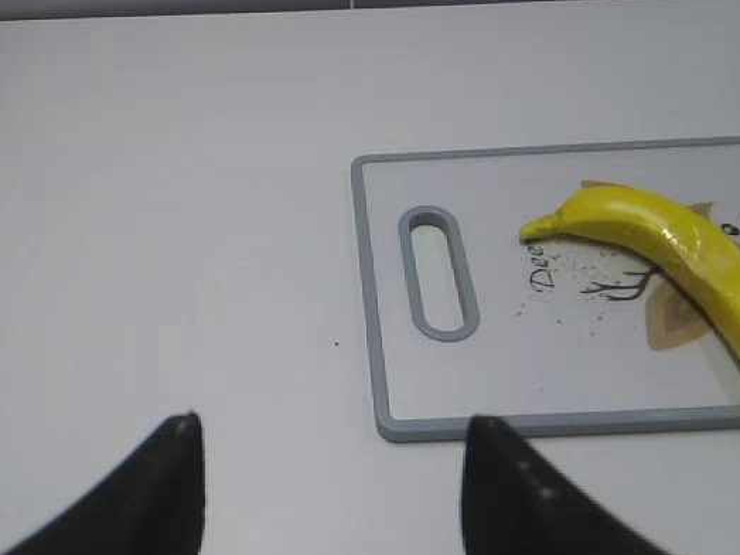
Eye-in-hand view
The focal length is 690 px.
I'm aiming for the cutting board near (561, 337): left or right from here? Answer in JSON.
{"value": "right"}

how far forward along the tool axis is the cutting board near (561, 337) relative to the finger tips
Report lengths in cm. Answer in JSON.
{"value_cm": 26.5}

